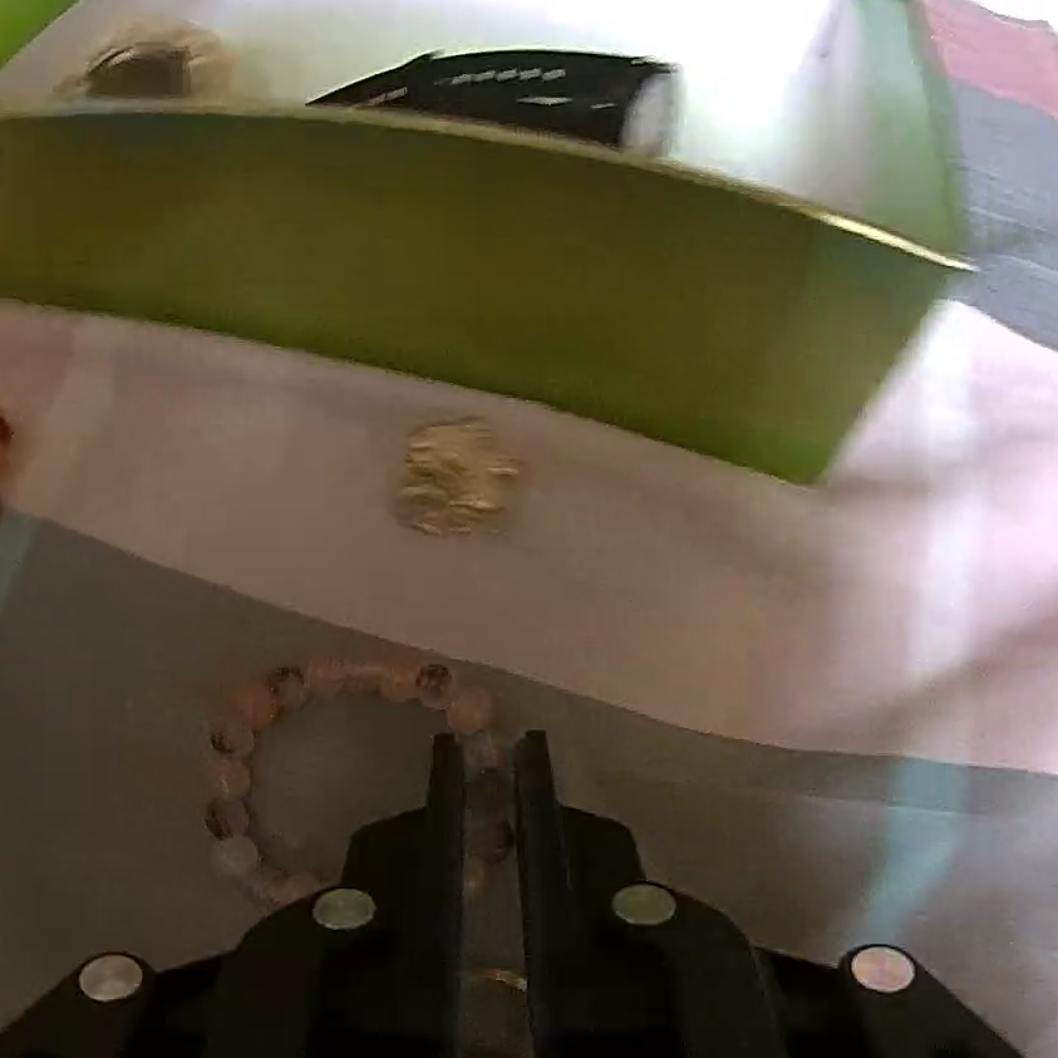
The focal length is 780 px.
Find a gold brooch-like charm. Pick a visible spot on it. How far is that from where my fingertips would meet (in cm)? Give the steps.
Where the fingertips would meet: pixel (501, 774), depth ≈ 12.9 cm
Gold brooch-like charm: pixel (459, 477), depth ≈ 15.3 cm
Forward = object depth - fingertip depth = 15.3 - 12.9 = 2.4 cm
Right of the fingertips ≈ -0.8 cm
Down from the fingertips ≈ -5.3 cm
Straight-line distance = sqrt(forward^2 + right^2 + down^2) = sqrt(2.4^2 + (-0.8)^2 + (-5.3)^2) = 5.9 cm
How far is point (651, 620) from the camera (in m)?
0.149
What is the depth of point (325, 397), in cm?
16.8
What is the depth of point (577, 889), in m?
0.085
